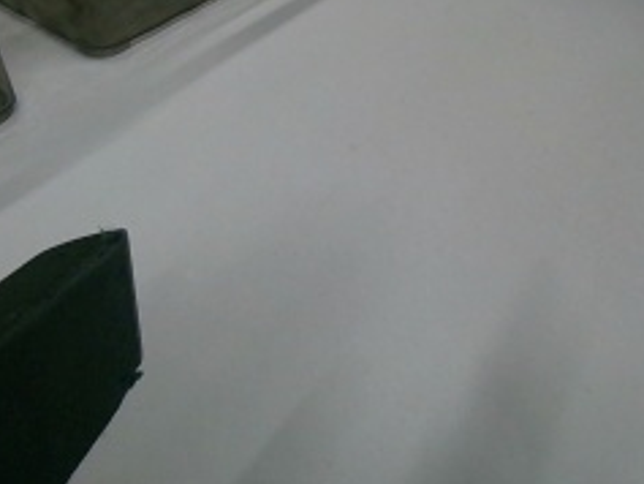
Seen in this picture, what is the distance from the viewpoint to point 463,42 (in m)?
0.240

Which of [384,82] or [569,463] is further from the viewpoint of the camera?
[384,82]

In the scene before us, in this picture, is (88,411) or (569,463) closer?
(88,411)

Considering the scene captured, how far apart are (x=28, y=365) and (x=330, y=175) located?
0.129 meters

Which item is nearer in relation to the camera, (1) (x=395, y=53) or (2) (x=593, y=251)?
(2) (x=593, y=251)

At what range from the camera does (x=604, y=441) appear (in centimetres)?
13.6

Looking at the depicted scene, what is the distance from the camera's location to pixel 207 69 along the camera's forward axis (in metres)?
0.215

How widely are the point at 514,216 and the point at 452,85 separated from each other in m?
0.067

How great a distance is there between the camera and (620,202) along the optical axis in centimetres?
18.7

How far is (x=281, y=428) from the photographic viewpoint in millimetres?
134

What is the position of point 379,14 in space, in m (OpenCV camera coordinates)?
(0.025, -0.098, 0.247)

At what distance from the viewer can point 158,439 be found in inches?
5.17

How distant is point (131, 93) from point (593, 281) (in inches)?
6.32

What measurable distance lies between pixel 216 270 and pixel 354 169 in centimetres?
5.6

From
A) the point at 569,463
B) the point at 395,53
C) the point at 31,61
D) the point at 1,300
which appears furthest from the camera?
the point at 395,53

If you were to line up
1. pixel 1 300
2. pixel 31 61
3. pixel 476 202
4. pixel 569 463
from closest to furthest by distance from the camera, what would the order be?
pixel 1 300, pixel 569 463, pixel 476 202, pixel 31 61

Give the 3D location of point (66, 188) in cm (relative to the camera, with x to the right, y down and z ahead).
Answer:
(-7.3, -1.5, 17.4)

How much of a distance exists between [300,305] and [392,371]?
29 mm

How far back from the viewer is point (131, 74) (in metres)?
0.210

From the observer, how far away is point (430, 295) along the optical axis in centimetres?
15.9

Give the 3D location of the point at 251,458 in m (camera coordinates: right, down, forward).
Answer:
(-0.015, 0.046, 0.130)

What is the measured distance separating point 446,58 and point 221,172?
10.8 centimetres

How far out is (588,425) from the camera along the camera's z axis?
0.138 m
